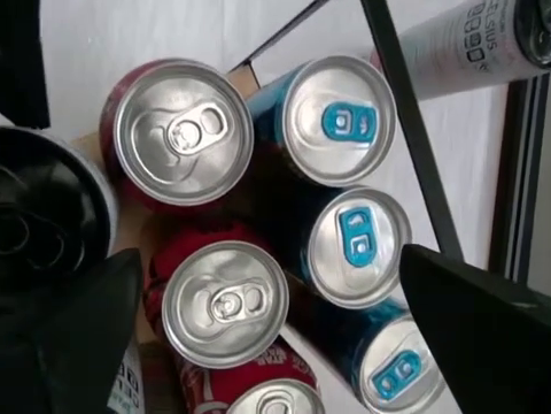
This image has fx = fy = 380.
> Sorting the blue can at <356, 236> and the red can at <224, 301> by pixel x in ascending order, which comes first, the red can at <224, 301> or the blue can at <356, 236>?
the red can
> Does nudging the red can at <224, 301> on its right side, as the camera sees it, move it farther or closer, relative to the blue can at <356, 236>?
farther
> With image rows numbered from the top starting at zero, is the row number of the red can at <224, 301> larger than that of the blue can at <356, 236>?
yes
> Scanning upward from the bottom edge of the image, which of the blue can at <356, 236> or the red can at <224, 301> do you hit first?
the red can
